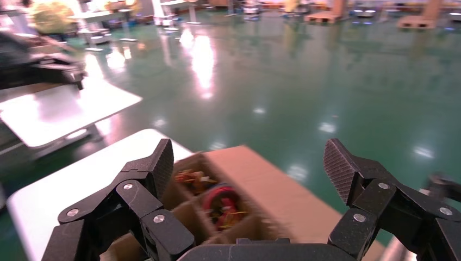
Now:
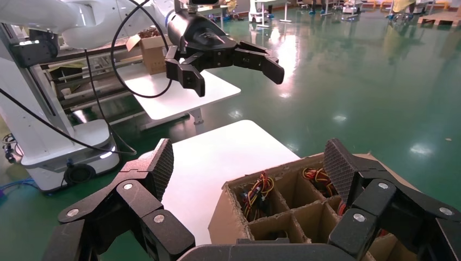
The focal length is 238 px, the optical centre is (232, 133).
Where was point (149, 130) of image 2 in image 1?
[46, 157]
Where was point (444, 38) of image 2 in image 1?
[327, 33]
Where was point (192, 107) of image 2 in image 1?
[86, 124]
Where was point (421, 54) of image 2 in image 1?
[312, 47]
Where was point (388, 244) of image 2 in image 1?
[249, 228]
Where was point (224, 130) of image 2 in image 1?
[124, 143]
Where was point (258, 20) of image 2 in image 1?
[166, 23]
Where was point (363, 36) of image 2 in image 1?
[266, 34]
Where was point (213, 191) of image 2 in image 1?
hidden
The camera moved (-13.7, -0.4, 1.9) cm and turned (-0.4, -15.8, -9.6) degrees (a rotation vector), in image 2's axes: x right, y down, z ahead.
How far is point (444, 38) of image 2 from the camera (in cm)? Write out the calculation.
In image 1: (327, 33)
Lens distortion: small
Without the rotation = (327, 33) rotated by (0.4, 15.8, 9.6) degrees = (435, 39)
Shift in x = 435 - 444 = -9 px, too small to triangulate
Depth by eye ≈ 404.4 cm
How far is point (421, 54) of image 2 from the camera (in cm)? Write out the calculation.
In image 1: (312, 47)
Lens distortion: small
Without the rotation = (312, 47) rotated by (0.4, 15.8, 9.6) degrees = (412, 54)
Shift in x = 412 - 421 = -9 px, too small to triangulate
Depth by eye ≈ 344.4 cm
